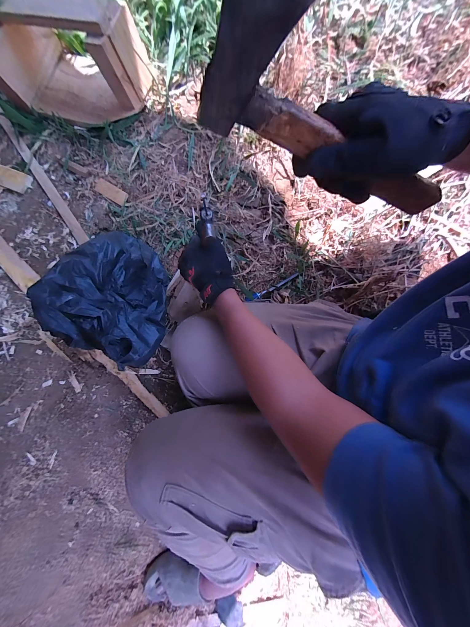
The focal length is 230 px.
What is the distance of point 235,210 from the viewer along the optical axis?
20.92 inches

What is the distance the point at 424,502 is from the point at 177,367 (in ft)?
1.280

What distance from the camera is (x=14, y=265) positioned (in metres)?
0.575

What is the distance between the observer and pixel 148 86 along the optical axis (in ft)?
1.894

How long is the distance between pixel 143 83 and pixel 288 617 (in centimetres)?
154.6

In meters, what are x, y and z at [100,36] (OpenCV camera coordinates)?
(-0.271, -0.556, 0.460)

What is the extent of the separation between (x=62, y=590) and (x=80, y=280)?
0.738m

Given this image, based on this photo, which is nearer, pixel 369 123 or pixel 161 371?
pixel 369 123

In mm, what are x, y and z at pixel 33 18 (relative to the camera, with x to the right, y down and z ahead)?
(-431, -630, 489)

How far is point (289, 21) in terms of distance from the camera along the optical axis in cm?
16.4

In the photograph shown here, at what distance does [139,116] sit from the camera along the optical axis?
1.946 feet

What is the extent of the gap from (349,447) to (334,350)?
208mm

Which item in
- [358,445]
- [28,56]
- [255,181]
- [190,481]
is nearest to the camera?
[358,445]

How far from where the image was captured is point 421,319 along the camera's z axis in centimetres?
25.7

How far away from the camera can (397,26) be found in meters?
0.438

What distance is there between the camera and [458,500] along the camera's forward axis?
14.0cm

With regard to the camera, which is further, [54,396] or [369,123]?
[54,396]

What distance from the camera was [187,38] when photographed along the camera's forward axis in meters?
0.540

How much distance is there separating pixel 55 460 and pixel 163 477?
1.289ft

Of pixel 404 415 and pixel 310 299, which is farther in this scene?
pixel 310 299

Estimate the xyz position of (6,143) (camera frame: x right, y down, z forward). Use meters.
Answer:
(-0.643, -0.479, 0.645)

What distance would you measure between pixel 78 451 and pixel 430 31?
1.168 metres

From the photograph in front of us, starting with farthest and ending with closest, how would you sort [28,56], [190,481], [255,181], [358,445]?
[28,56], [255,181], [190,481], [358,445]
